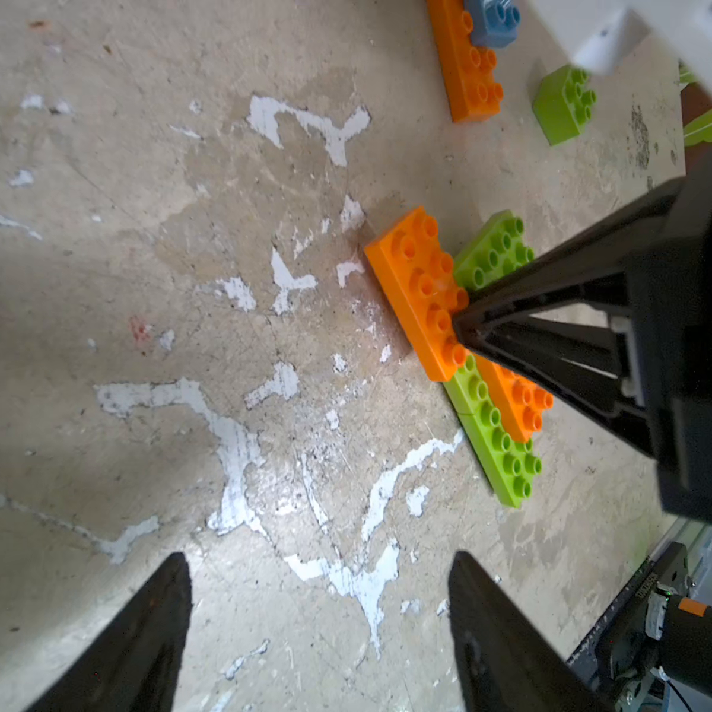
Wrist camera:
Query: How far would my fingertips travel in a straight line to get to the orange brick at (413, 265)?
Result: 4.5 in
